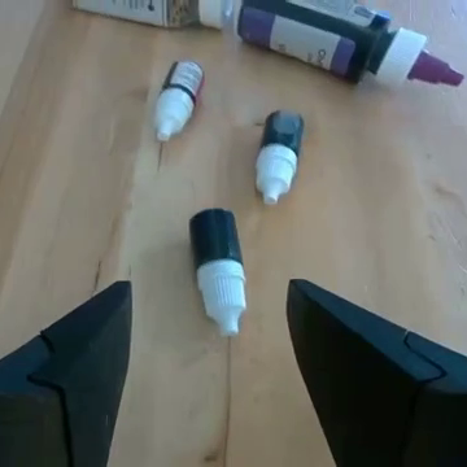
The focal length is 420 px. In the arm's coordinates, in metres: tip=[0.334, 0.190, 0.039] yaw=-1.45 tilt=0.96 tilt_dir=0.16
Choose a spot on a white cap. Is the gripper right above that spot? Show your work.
White cap: at (221, 274)
Spot straight below the gripper: (215, 362)
Error right in the image ≈ 0.003 m
Error up in the image ≈ 0.028 m
Image right, in the arm's axes = (cos(yaw), sin(yaw)) = (cos(-1.45), sin(-1.45)) = (0.121, -0.993)
Image up, in the arm's axes = (-sin(yaw), cos(yaw)) = (0.993, 0.121)
Move = error right × image right + error up × image up = 0.003 × (0.121, -0.993) + 0.028 × (0.993, 0.121) = (0.028, 0.000) m
Target = tip + move = (0.334, 0.190) + (0.028, 0.000) = (0.362, 0.190) m
Length of the move = √(0.028² + 0.000²) = 0.028 m
Lined up (within 0.02 m)? 0.028 ≥ 0.02, so no
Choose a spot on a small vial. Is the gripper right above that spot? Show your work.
Small vial: at (186, 77)
Spot straight below the gripper: (215, 362)
Error right in the image ≈ -0.009 m
Error up in the image ≈ 0.135 m
Image right, in the arm's axes = (cos(yaw), sin(yaw)) = (cos(-1.45), sin(-1.45)) = (0.121, -0.993)
Image up, in the arm's axes = (-sin(yaw), cos(yaw)) = (0.993, 0.121)
Move = error right × image right + error up × image up = -0.009 × (0.121, -0.993) + 0.135 × (0.993, 0.121) = (0.133, 0.025) m
Target = tip + move = (0.334, 0.190) + (0.133, 0.025) = (0.467, 0.215) m
Length of the move = √(0.133² + 0.025²) = 0.135 m
Lined up (within 0.02 m)? 0.135 ≥ 0.02, so no
